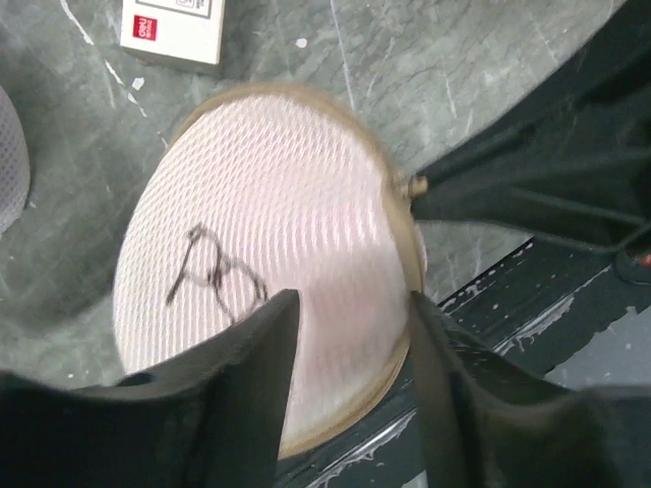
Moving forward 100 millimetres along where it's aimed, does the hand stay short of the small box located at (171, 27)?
yes

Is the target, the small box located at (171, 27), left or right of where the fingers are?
left

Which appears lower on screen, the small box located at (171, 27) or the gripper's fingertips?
the gripper's fingertips

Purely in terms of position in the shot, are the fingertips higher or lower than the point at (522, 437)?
higher

